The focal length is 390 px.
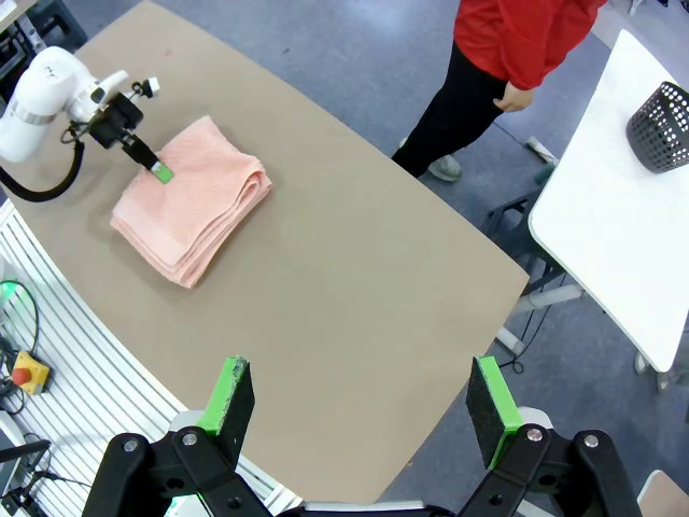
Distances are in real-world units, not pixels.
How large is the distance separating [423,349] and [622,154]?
0.82 meters

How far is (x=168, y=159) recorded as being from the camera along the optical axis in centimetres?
63.6

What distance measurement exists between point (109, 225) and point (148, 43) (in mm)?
476

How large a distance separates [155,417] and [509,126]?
210.2cm

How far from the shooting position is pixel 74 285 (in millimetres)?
615

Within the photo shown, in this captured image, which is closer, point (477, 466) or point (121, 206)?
point (121, 206)

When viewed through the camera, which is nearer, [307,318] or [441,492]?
[307,318]

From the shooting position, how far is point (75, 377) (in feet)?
2.32

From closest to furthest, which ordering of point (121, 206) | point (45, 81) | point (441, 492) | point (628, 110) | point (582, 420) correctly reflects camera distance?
point (45, 81)
point (121, 206)
point (628, 110)
point (441, 492)
point (582, 420)

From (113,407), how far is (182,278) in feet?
1.26

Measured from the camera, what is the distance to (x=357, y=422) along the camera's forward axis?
63.6 centimetres

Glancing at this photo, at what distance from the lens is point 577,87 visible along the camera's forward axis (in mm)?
2117

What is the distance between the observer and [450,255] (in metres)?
0.73

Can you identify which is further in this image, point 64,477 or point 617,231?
point 617,231

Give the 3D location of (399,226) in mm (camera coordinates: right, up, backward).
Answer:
(101, 74, -727)

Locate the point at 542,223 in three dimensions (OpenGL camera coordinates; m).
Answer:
(0.429, 0.094, -0.780)

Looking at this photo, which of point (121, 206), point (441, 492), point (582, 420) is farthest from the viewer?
point (582, 420)

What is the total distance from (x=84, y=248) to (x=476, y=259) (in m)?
0.77

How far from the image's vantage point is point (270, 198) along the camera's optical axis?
2.312ft

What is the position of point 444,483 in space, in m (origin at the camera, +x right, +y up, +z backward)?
(0.431, -0.957, -1.506)

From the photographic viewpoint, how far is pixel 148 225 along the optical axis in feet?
1.96

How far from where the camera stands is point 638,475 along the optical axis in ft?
5.24

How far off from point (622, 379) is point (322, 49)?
2.43 metres
